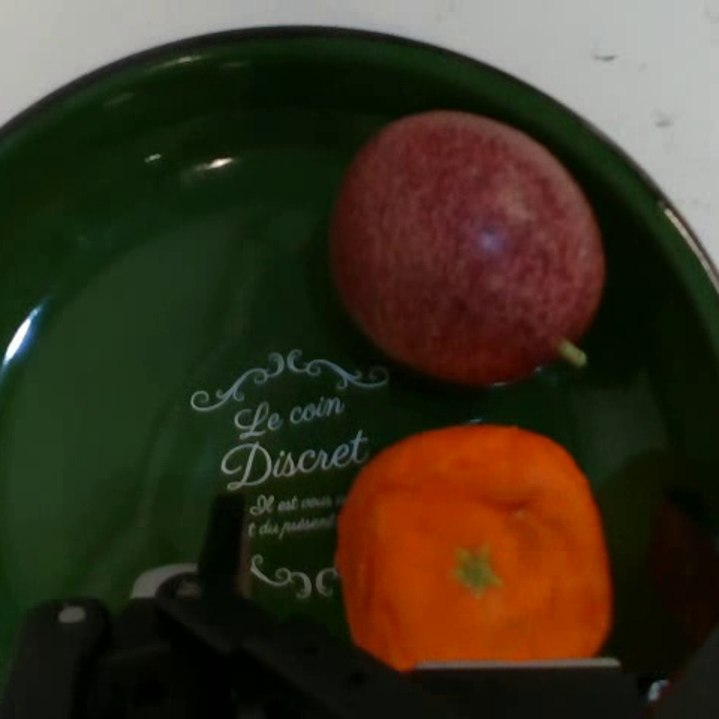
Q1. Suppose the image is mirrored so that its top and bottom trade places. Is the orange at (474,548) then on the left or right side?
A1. right

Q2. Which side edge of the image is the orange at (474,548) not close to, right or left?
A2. left

